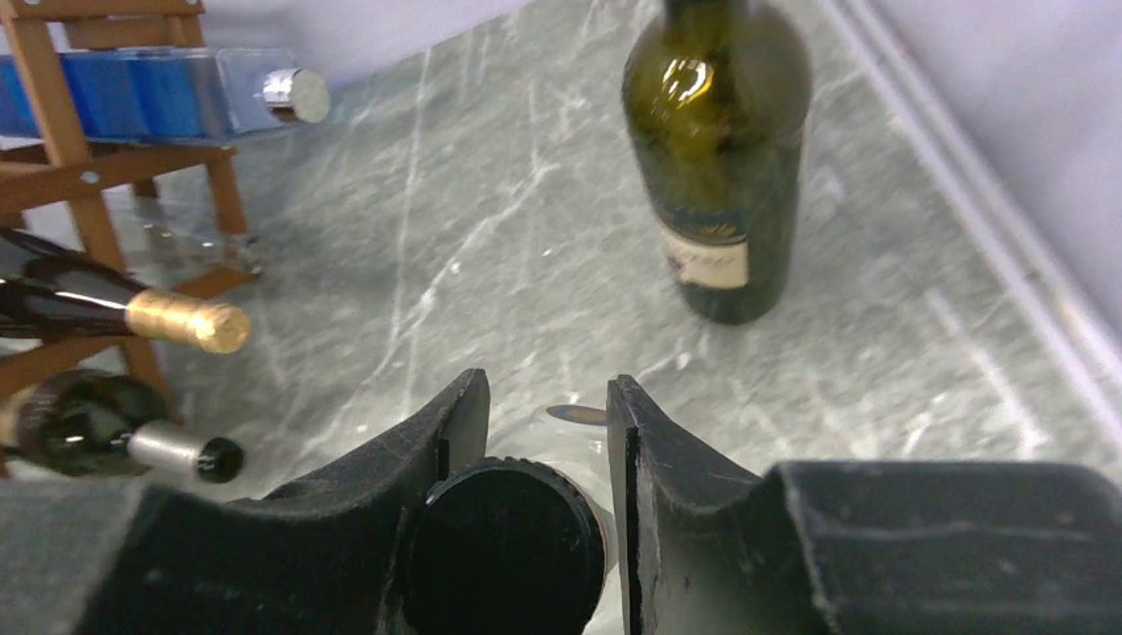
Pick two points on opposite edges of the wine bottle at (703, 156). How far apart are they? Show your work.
Physical size: about 6.9 cm
Edges: (632, 148), (798, 168)
Apparent size = sqrt((798 - 632)^2 + (168 - 148)^2) = 167 px
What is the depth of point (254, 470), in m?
0.44
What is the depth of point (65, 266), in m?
0.35
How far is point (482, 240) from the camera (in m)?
0.46
